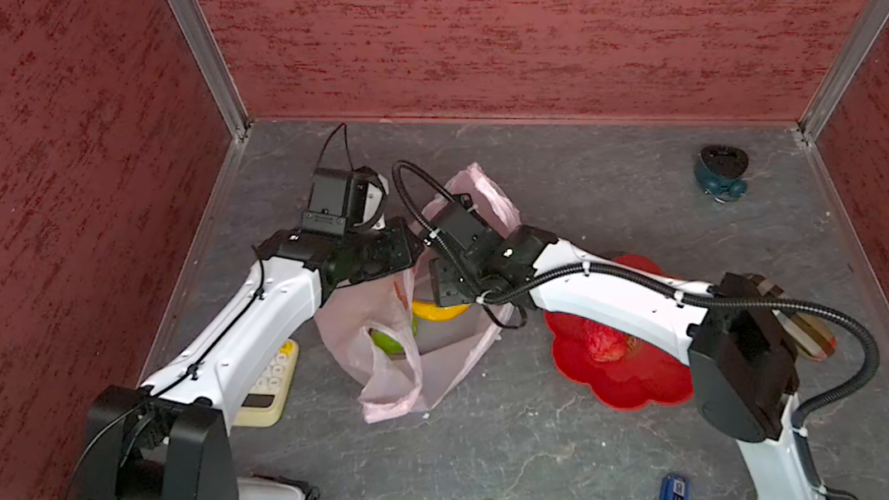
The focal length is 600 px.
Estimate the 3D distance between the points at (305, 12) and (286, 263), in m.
0.630
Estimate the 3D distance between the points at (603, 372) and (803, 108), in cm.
73.8
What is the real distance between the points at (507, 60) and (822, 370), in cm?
74.1
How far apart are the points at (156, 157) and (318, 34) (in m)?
0.346
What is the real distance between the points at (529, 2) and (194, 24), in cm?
59.2
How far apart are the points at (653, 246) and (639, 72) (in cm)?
34.7
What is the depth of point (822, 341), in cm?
91.3
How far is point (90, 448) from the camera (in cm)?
42.3
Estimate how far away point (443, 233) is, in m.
0.677
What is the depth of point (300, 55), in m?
1.135
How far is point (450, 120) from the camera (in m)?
1.267
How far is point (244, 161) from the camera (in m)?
1.175
